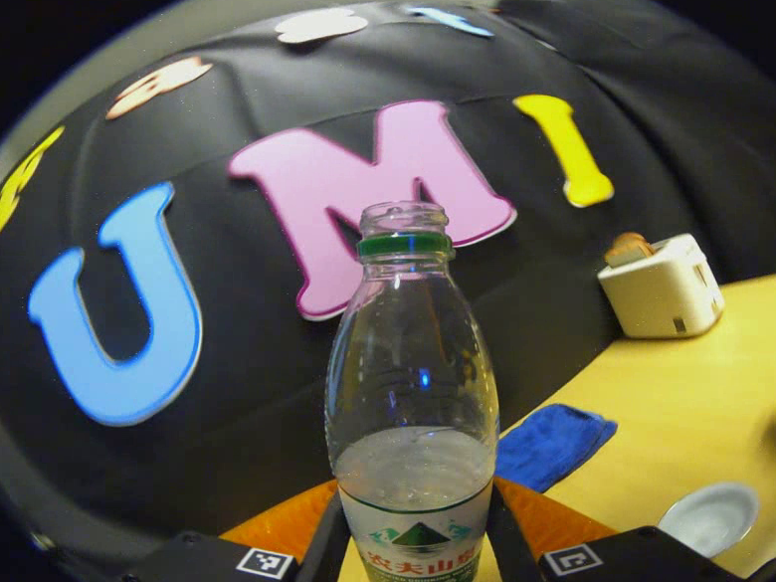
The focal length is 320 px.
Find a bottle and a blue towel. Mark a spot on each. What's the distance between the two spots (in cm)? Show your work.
Bottle: pixel (410, 395), depth ~ 9.0 cm
Blue towel: pixel (560, 435), depth ~ 37.0 cm
Difference across the image ~ 22.9 cm
Depth difference = 37.0 - 9.0 = 28.0 cm
Distance = sqrt(difference across the image**2 + depth difference**2) = sqrt(22.9**2 + 28.0**2) = 36.2 cm
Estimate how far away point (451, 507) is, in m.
0.090
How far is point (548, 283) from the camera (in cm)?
49.5
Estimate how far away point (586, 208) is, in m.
0.508
